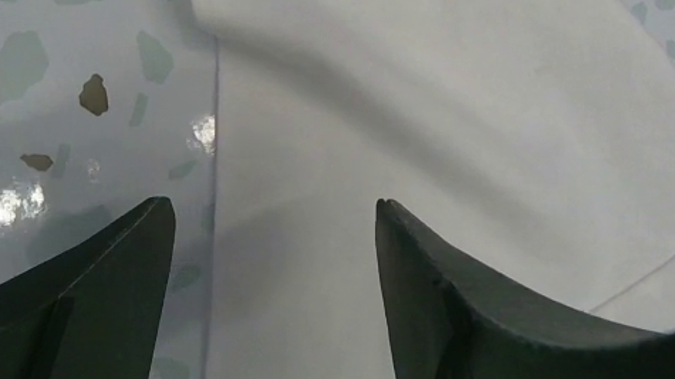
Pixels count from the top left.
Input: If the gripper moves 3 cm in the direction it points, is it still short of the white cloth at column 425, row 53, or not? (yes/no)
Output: Yes.
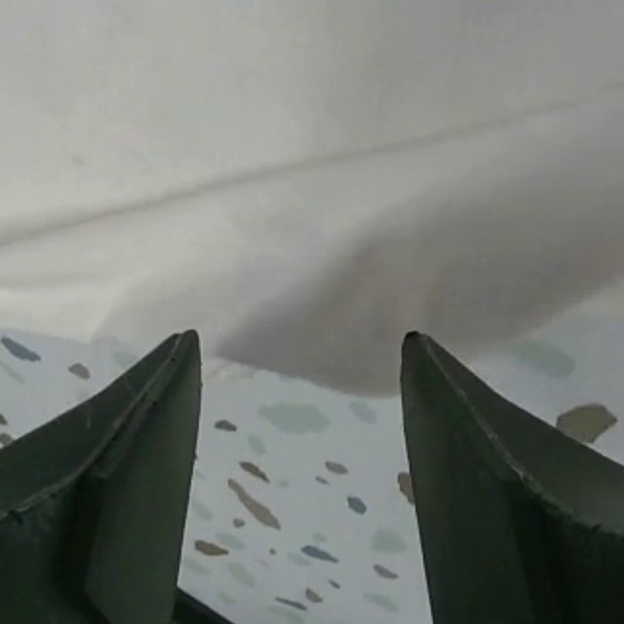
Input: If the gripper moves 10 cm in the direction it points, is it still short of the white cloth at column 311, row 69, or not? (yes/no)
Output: No.
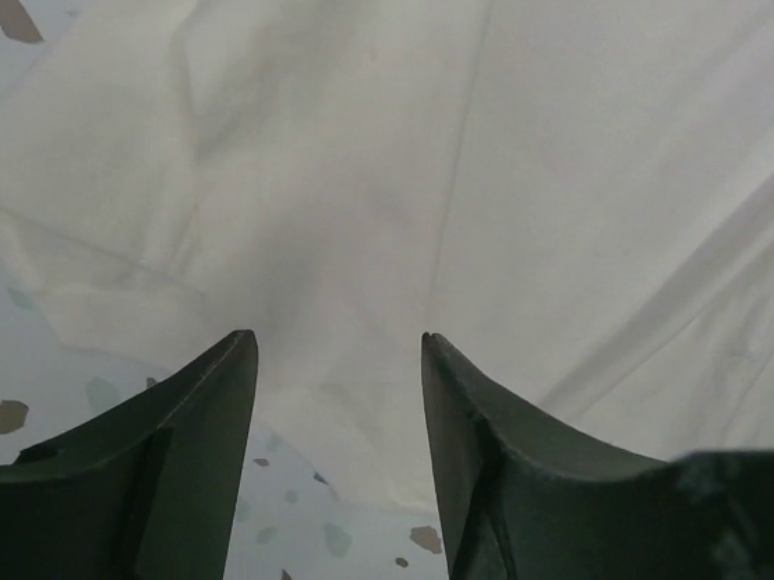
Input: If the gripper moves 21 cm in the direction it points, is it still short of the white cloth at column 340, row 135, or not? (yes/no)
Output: No.
